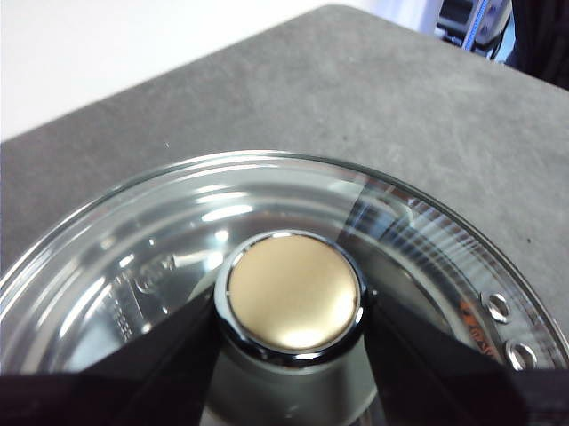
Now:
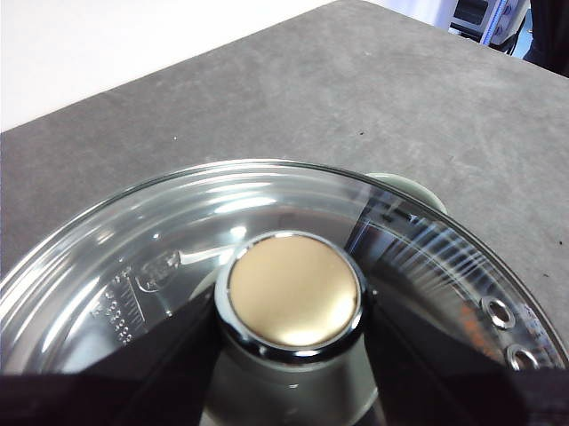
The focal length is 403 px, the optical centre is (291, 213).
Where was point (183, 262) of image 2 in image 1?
[177, 264]
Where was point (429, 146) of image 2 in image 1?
[409, 150]
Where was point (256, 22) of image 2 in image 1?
[244, 29]
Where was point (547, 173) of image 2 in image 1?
[518, 174]
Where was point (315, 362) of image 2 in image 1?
moved
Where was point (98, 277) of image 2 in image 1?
[101, 278]
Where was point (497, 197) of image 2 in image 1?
[470, 197]
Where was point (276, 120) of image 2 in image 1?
[264, 126]
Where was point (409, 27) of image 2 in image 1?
[392, 32]
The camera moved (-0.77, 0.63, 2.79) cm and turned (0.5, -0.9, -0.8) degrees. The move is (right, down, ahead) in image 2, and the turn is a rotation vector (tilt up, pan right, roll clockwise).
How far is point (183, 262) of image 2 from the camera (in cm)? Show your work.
In image 1: (177, 264)
Lens distortion: small
Without the rotation = (177, 264) rotated by (-0.5, 0.9, 0.8) degrees = (183, 266)
Parallax in y = 266 - 262 = 4 px, too small to triangulate
Depth: about 18.8 cm
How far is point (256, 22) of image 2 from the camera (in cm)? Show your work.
In image 1: (244, 29)
Lens distortion: small
Without the rotation = (244, 29) rotated by (-0.5, 0.9, 0.8) degrees = (253, 33)
Parallax in y = 33 - 22 = 11 px
Pixels from centre = 33 - 213 = -180 px
Depth = (focal length * move down - pixels from centre * move ahead) / parallax = (403 * 0.63 - (-180) * 2.79) / 11 = (253.89 - (-502.2)) / 11 = 756.09 / 11 = 68.7 cm
